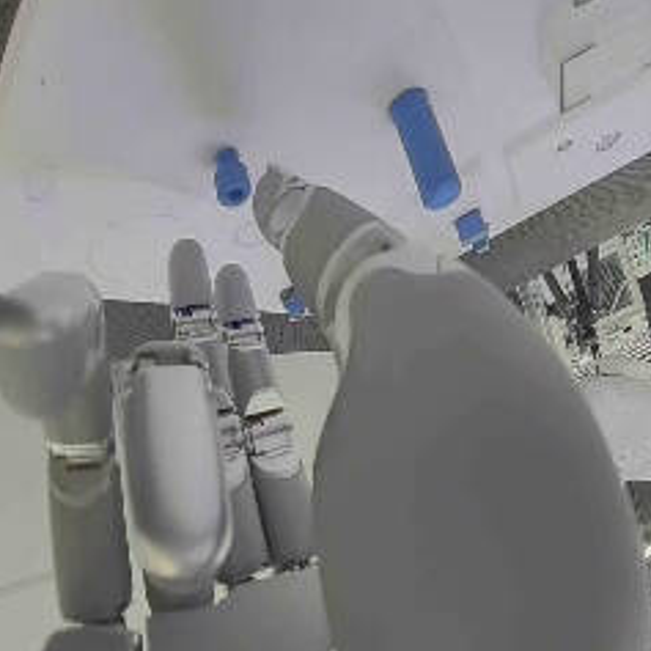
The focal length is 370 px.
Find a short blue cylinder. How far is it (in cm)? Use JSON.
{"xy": [424, 144], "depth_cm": 13.1}
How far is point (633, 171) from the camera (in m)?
0.310
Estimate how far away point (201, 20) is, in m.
0.089
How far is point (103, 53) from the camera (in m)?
0.084
